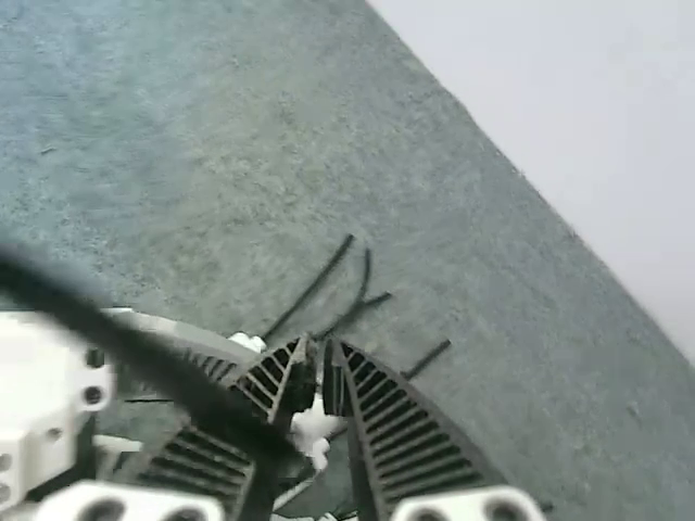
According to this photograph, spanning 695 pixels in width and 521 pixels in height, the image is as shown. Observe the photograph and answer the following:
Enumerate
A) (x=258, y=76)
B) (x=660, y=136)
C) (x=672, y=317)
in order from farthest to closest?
(x=258, y=76), (x=672, y=317), (x=660, y=136)

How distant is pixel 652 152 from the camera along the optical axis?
0.38m

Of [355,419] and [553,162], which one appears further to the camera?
[553,162]

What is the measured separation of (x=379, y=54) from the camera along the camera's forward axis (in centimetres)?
54.6

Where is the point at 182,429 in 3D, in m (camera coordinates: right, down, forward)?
(-0.032, 0.031, 0.090)

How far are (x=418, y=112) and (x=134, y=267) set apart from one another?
1.043 feet

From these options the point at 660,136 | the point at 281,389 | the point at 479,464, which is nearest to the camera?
the point at 479,464

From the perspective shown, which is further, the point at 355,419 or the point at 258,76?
the point at 258,76

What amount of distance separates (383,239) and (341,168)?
8.3 centimetres

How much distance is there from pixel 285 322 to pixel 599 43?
1.076 ft

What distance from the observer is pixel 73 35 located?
47.2 centimetres

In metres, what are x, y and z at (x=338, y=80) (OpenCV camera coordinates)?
(-0.020, -0.190, 0.517)

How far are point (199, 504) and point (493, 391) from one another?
35.5 cm

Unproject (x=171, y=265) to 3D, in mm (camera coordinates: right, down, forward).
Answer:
(-148, 3, 390)

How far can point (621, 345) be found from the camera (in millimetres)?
430

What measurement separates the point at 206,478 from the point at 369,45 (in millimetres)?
547

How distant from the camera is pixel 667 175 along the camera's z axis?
38.3 centimetres

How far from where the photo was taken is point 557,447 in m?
0.38

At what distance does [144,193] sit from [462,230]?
28.1cm

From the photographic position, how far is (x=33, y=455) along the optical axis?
124mm

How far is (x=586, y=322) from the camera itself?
434 mm

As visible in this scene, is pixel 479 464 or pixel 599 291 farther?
pixel 599 291

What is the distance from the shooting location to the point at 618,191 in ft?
1.40
